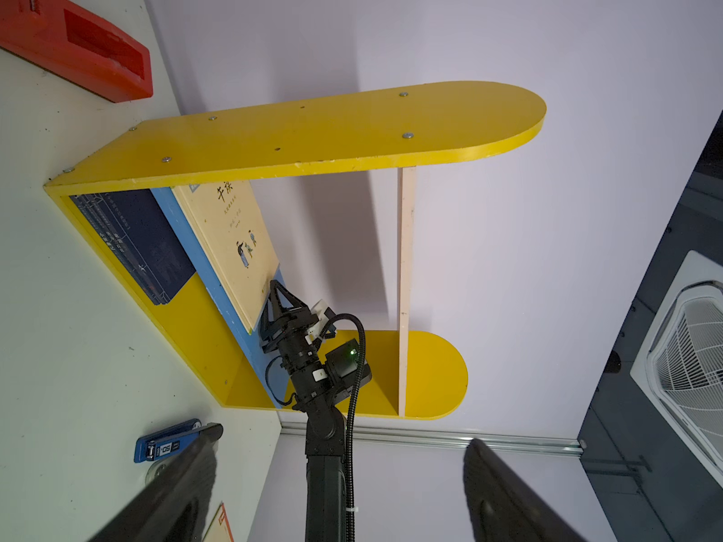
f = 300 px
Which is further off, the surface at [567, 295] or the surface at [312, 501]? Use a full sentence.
Seen from the camera, of the surface at [567, 295] and the surface at [312, 501] the further one is the surface at [567, 295].
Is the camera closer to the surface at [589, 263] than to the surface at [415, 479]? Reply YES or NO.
YES
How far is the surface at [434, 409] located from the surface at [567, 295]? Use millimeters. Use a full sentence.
Measured in 3D, the distance from the surface at [434, 409] to the surface at [567, 295] is 394 mm.
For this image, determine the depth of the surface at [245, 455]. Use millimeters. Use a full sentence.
The surface at [245, 455] sits 787 mm from the camera.
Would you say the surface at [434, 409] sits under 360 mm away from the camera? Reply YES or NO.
NO
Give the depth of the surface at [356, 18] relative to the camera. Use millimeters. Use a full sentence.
The camera is separated from the surface at [356, 18] by 509 mm.
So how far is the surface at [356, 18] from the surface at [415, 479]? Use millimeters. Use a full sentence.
The Euclidean distance from the surface at [356, 18] to the surface at [415, 479] measures 1054 mm.
